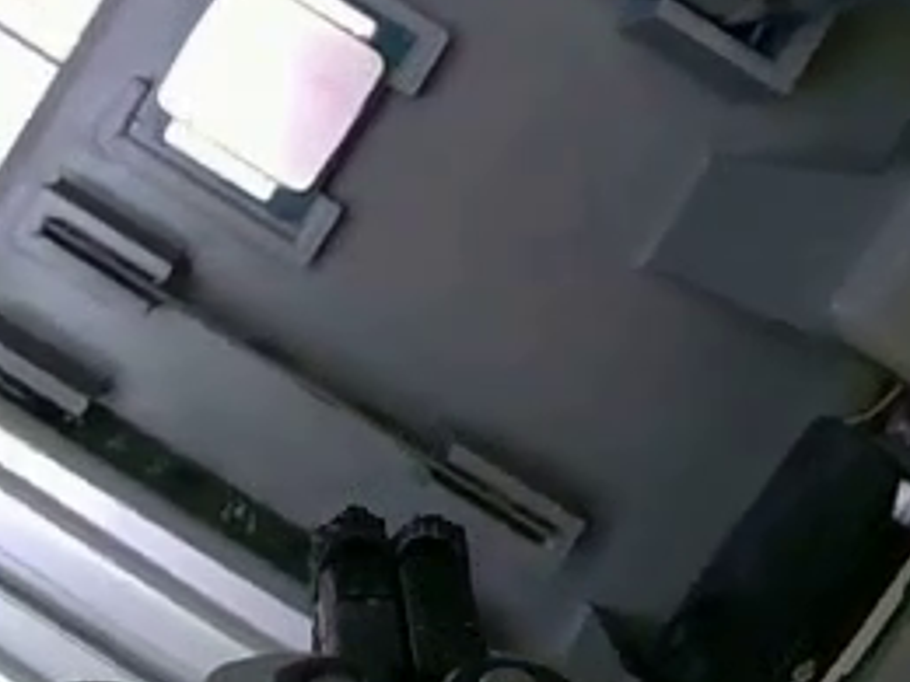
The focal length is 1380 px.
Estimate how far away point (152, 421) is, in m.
0.332
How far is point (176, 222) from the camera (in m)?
0.329
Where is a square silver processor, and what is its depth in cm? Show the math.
Location: (278, 71)
Opposite edges: (194, 33), (351, 132)
Apparent size = √((351 − 194)² + (132 − 33)²) = 186 px
True size ≈ 4.2 cm
Distance = focal length × true size ÷ apparent size = 1380 × 4.2 ÷ 186 = 31.2 cm
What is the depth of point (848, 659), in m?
0.258
